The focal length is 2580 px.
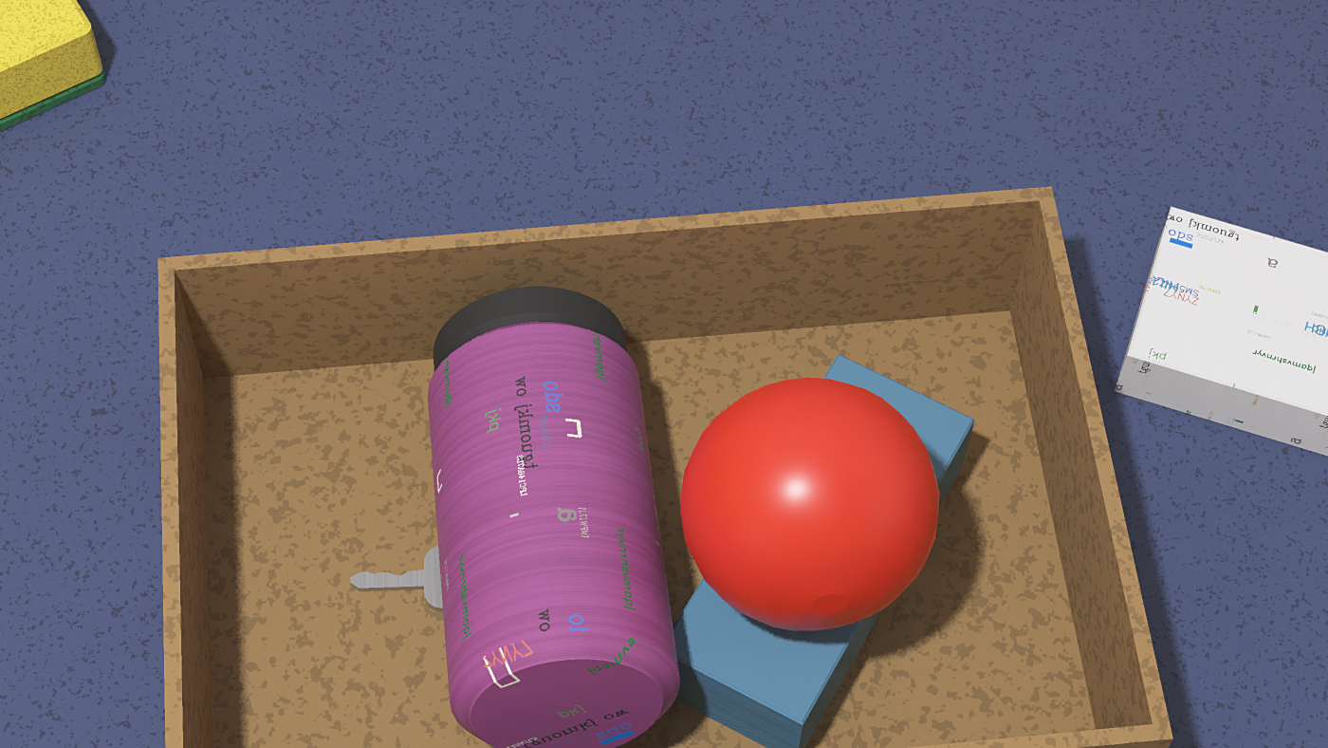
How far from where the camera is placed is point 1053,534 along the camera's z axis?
890 mm

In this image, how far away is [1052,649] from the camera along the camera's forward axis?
0.87 m

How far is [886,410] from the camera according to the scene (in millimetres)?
795

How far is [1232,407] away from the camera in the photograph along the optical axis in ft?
2.97

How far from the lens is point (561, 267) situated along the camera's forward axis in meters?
0.88

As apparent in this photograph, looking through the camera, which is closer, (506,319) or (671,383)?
(506,319)

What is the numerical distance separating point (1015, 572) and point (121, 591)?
0.30 meters

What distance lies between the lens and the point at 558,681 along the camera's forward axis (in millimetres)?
782

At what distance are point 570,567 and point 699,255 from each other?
0.14 meters

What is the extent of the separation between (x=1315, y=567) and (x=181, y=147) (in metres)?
0.44

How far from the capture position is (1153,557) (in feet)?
2.92

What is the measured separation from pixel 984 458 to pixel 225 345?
0.876 feet

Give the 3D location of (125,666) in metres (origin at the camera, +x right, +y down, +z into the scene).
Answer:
(-0.179, 0.098, 0.861)

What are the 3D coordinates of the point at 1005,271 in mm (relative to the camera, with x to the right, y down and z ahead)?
(120, -36, 909)

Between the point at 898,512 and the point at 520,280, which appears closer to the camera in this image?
the point at 898,512

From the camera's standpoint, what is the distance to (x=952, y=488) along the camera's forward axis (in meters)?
0.90

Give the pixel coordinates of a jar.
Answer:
(547,526)
